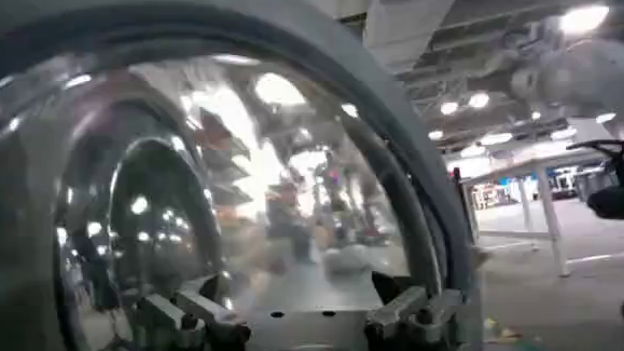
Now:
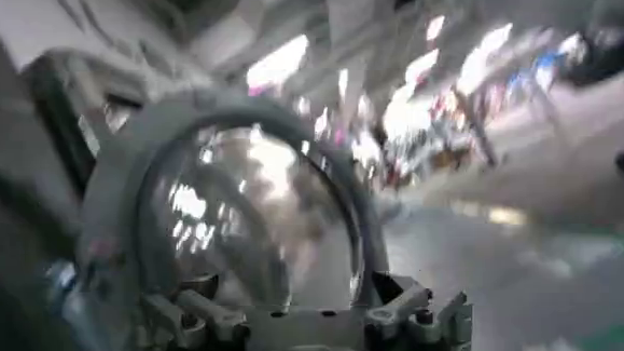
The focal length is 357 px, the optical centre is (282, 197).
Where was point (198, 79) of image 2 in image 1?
[208, 74]
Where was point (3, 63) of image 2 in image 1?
out of view
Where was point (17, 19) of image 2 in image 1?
out of view
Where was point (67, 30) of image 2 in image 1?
out of view
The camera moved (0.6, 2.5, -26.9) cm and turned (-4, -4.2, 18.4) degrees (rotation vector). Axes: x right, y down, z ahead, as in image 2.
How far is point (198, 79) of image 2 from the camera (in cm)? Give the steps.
Same point in image 1: (208, 74)
Lens distortion: small
Corrected for the turn = (208, 74) rotated by (4, 4.2, -18.4) degrees = (194, 74)
Disparity in y = 74 - 79 = -5 px, too small to triangulate
Estimated depth: about 513.3 cm
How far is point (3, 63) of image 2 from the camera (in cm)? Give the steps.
Same point in image 1: out of view, so can't triangulate
Estimated depth: about 52.4 cm
